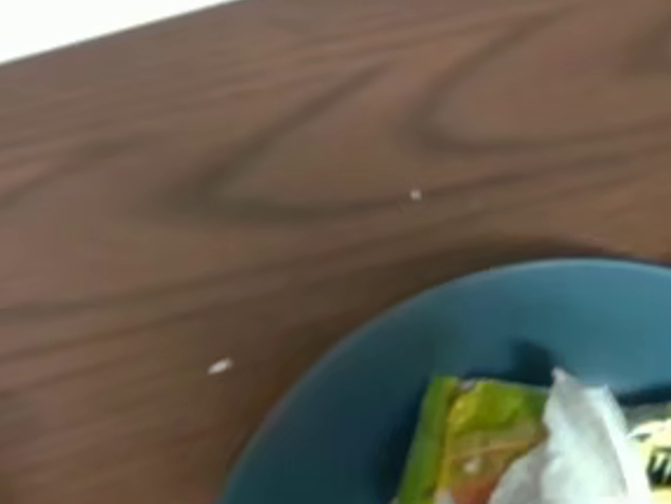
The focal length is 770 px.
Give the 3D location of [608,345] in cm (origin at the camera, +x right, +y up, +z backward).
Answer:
(8.3, -2.8, -22.2)

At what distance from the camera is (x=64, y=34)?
1.198ft

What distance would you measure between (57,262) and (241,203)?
69mm

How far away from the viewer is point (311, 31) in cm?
35.3

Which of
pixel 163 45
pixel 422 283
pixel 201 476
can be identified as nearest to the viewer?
pixel 201 476

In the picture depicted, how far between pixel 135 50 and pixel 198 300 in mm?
132

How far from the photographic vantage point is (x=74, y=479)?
0.859 ft

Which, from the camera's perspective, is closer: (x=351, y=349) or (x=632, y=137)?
(x=351, y=349)

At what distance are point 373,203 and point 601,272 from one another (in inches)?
4.30

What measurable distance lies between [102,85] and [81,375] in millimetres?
133

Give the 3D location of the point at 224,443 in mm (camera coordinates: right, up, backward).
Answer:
(-34, -63, -259)

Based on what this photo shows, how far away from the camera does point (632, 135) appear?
0.981 ft

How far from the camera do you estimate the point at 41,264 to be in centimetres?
30.8

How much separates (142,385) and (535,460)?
138mm

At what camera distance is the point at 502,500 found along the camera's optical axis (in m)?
0.21

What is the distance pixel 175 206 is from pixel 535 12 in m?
0.18

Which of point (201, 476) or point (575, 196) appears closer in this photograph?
point (201, 476)

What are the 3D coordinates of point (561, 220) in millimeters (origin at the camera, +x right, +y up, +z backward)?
(86, 12, -283)

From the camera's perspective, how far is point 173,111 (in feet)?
1.11

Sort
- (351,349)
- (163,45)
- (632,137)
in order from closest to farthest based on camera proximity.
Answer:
(351,349), (632,137), (163,45)

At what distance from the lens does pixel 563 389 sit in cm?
20.3

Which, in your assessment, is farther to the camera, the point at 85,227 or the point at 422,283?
the point at 85,227

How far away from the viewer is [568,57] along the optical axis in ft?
1.07
